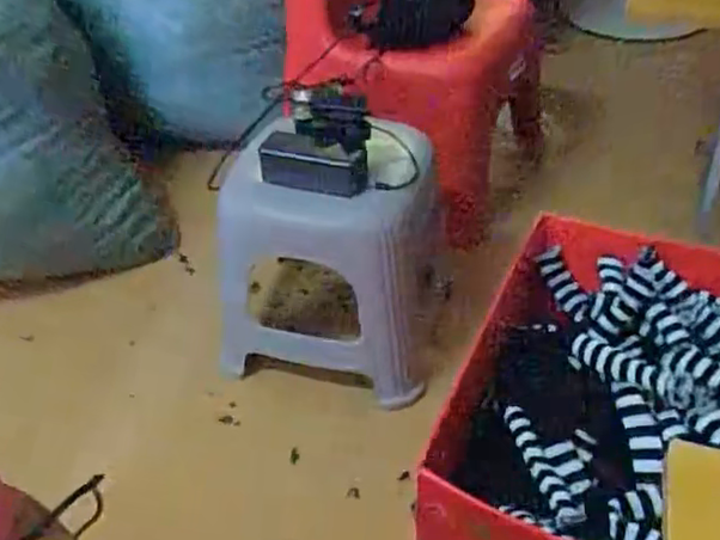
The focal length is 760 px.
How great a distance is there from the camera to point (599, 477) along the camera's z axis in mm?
614

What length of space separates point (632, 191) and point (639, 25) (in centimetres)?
33.3

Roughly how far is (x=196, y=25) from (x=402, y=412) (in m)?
0.96

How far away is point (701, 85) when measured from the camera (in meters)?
1.43

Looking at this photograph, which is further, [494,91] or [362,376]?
[494,91]

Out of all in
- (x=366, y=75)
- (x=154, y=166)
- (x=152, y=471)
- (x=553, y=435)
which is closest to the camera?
(x=553, y=435)

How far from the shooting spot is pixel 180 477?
44.21 inches

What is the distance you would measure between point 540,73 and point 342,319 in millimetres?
635

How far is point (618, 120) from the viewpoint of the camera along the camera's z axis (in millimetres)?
1470

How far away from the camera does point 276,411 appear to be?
111.7 cm

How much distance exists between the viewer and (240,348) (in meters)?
1.15

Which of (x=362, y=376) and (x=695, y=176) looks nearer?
(x=362, y=376)

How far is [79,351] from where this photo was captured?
1.27m

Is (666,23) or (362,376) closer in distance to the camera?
(362,376)

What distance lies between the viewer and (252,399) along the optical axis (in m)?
1.13

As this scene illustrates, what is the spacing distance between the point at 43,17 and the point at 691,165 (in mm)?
1231

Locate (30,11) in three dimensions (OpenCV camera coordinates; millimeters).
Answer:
(-590, -464, 1361)

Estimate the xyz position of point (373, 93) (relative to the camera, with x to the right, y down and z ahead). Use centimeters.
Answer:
(2.4, -30.3, 130.6)

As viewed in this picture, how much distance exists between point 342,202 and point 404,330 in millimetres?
202

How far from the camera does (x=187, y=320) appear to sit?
123.3cm

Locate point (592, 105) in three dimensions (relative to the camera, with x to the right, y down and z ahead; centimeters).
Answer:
(44.1, -31.2, 144.0)

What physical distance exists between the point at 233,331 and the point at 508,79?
65.6 cm

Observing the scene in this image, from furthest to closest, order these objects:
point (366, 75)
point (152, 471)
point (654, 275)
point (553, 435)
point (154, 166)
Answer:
point (154, 166) → point (366, 75) → point (152, 471) → point (654, 275) → point (553, 435)
